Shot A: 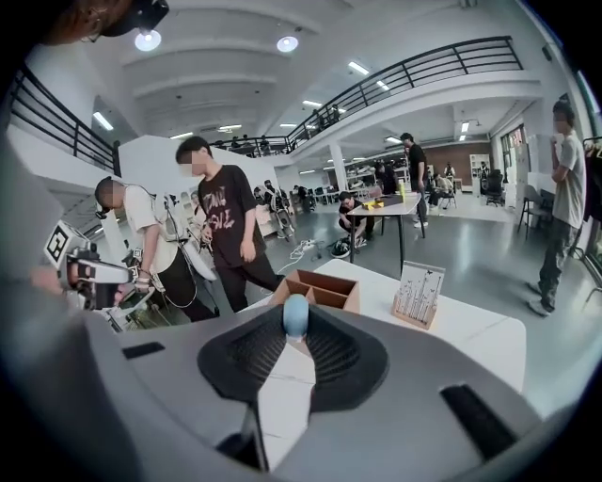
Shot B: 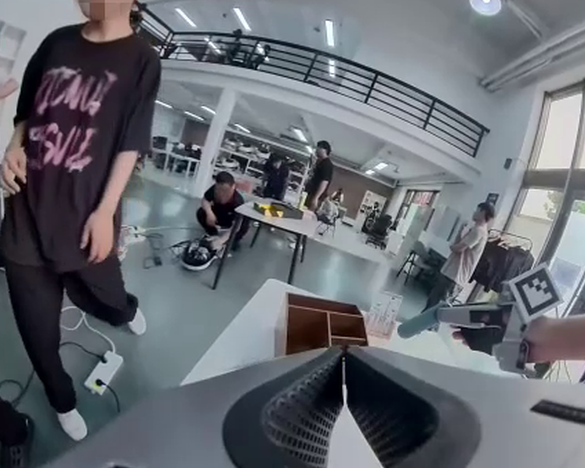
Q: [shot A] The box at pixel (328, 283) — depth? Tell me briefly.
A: I'd say 0.4 metres.
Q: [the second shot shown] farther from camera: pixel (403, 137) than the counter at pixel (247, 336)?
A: Yes.
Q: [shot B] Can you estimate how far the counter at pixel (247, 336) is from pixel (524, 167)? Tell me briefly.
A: ~4.5 metres
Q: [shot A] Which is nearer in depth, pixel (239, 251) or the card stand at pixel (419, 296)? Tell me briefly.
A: That's the card stand at pixel (419, 296).
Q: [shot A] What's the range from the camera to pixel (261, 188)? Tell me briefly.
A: It's about 3.9 metres away.
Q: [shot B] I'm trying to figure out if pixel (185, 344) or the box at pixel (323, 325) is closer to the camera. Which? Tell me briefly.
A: The box at pixel (323, 325), it seems.
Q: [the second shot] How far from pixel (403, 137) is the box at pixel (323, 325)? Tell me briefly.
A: ~4.0 metres
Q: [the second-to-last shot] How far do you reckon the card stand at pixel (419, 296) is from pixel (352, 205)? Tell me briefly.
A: I get 2.0 metres.
